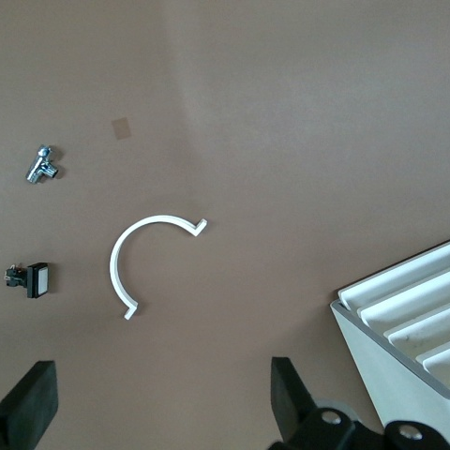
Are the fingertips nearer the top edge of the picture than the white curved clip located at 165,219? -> no
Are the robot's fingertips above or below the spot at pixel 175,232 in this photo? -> below
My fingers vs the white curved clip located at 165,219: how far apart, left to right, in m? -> left: 0.03m
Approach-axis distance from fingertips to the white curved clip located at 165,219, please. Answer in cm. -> 41cm
